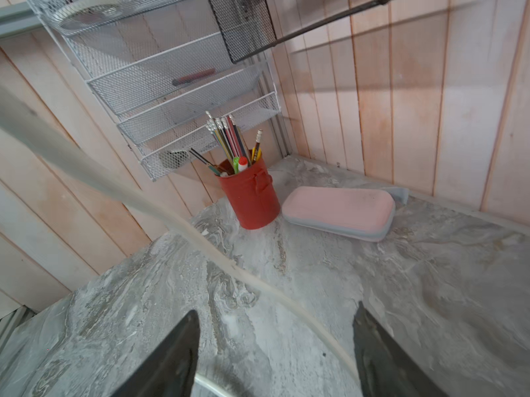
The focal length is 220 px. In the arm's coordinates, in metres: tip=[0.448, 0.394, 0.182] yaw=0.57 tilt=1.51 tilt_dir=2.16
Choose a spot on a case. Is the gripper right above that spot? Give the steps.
Case: at (340, 211)
Where the gripper would land: below the image
Error right in the image ≈ 0.055 m
Error up in the image ≈ 0.220 m
Image right, in the arm's axes = (cos(yaw), sin(yaw)) = (cos(0.57), sin(0.57)) = (0.842, 0.540)
Image up, in the arm's axes = (-sin(yaw), cos(yaw)) = (-0.540, 0.842)
Move = error right · image right + error up · image up = 0.055 · (0.842, 0.540) + 0.220 · (-0.540, 0.842) = (-0.072, 0.215) m
Target = tip + move = (0.448, 0.394) + (-0.072, 0.215) = (0.376, 0.609) m
Distance to move = √((-0.072)² + 0.215²) = 0.227 m
Lined up (within 0.02 m)? 0.227 ≥ 0.02, so no
